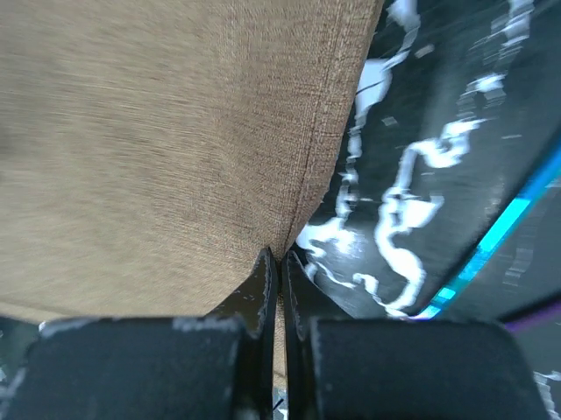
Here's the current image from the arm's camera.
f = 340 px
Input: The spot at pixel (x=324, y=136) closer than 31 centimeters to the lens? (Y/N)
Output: Y.
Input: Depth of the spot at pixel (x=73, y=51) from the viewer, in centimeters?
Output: Maybe 15.9 centimeters.
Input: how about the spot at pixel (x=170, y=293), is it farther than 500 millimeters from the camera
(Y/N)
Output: N.
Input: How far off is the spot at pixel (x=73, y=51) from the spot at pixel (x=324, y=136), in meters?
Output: About 0.125 meters apart.
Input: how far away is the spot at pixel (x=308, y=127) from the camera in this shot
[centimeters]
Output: The spot at pixel (x=308, y=127) sits about 14.3 centimeters away.
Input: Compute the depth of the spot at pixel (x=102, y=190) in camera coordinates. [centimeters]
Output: Around 18.3 centimeters.
